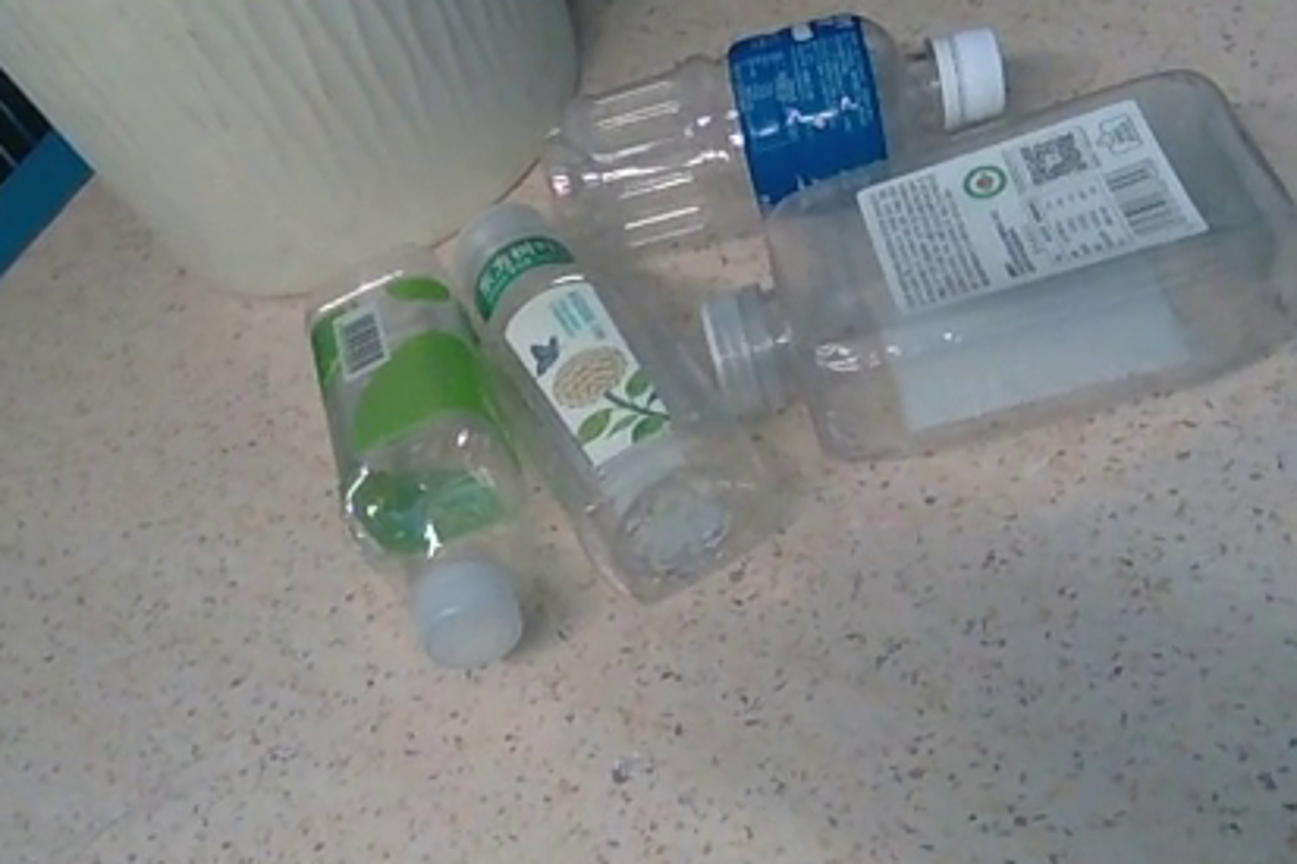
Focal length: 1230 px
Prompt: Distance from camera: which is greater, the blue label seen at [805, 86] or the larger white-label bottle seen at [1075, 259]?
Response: blue label

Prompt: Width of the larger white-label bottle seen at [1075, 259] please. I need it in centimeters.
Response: 9.0

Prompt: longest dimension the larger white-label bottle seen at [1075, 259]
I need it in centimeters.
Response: 15.9

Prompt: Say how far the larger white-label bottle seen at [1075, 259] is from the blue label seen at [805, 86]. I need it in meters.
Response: 0.119

